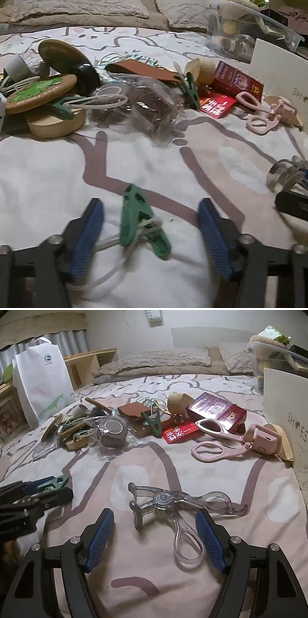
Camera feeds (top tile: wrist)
Prompt: Where along the depth axis is the bed near x=26, y=188, counting from the camera, in cm? A rough figure will do.
Response: 12 centimeters

Prompt: What's the camera's distance to the green clothes peg near x=143, y=221, in cm? A rough figure will do.
Response: 11 centimeters

Prompt: I'd like to know the distance between the point at x=170, y=102 and the green clothes peg near x=143, y=221. (Unit: cm) A rough figure will do.
Response: 11 centimeters

Prompt: What's the distance between the point at x=55, y=83 and the bed near x=26, y=188, in cm? A rough figure will do.
Response: 12 centimeters

Prompt: Estimate the distance from the camera to the point at x=244, y=194. (Unit: cm) A rough figure will do.
Response: 14 centimeters

Prompt: Which of the point at x=26, y=176 or the point at x=170, y=102 is the shorter distance from the camera?
Response: The point at x=26, y=176

